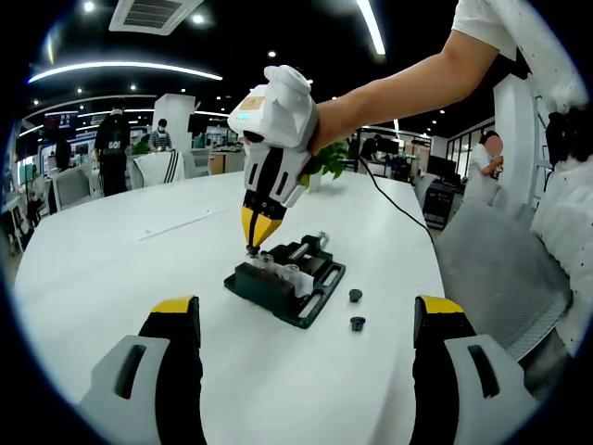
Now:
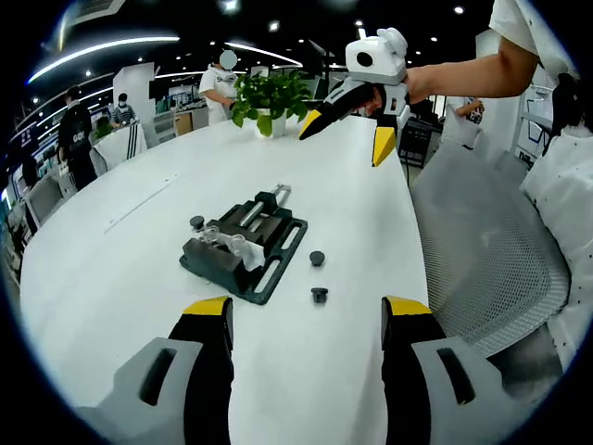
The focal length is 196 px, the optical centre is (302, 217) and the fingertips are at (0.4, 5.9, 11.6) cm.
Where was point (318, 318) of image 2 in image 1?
[355, 342]
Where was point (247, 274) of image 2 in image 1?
[296, 300]
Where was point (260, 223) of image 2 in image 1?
[304, 262]
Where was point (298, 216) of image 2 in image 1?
[337, 261]
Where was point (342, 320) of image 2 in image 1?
[375, 344]
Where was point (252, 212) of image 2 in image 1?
[299, 251]
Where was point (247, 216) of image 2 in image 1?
[295, 253]
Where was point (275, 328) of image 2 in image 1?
[316, 349]
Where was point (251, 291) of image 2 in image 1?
[295, 316]
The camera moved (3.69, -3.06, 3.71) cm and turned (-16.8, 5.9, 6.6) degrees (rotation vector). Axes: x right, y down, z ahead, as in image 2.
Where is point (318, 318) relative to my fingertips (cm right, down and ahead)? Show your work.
Match in image 1: (355, 342)
Lens distortion: too large to triangulate
Depth ≈ 19.5 cm
Right of the camera ≈ 1.7 cm
Down from the camera ≈ 11.0 cm
From the fingertips = (right, down, depth) - fingertips = (1.7, 11.0, 19.5) - (0.4, 5.9, 11.6) = (1.3, 5.1, 7.9) cm
Would closing now pinch that exact spot? no
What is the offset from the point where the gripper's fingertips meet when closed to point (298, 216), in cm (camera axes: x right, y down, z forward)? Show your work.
Match in image 1: (337, 261)
Lens distortion: small
Corrected for the turn = (337, 261) rotated by (16.8, -5.9, -6.6) degrees = (317, 200)
Parallax in x = 317 - 298 = 19 px
Pixels from centre = 317 - 302 = 15 px
Depth = (focal length * move right - pixels from centre * move ahead) / parallax = (196 * 3.69 - 15 * 3.71) / 19 = (723.24 - 55.65) / 19 = 667.59 / 19 = 35.1 cm
Right of the camera = (x - centre x) * depth / focal length = (298 - 302) * 35.1 / 196 = -0.7 cm
Down from the camera = (y - centre y) * depth / focal length = (216 - 217) * 35.1 / 196 = -0.2 cm
From the fingertips = (right, down, depth) - fingertips = (-0.7, -0.2, 35.1) - (0.4, 5.9, 11.6) = (-1.1, -6.1, 23.5) cm
Would closing now pinch that exact spot? no
